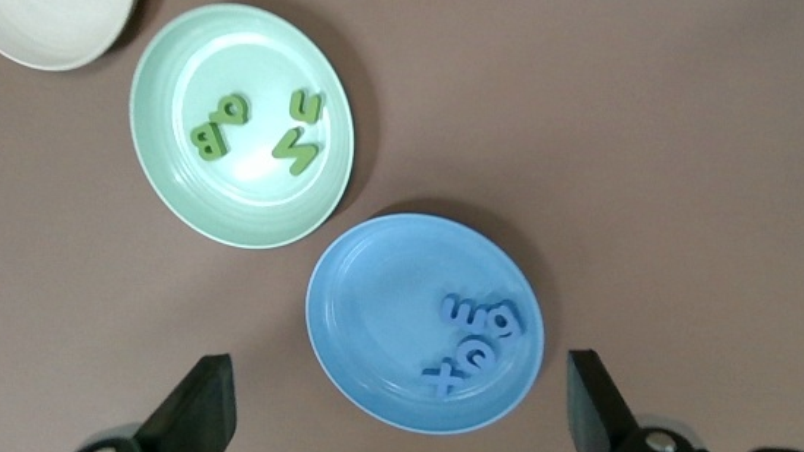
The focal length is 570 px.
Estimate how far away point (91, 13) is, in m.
0.474
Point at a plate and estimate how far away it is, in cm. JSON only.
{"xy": [426, 328], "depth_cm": 47.9}
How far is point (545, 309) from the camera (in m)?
0.456
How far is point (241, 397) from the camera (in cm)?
54.8
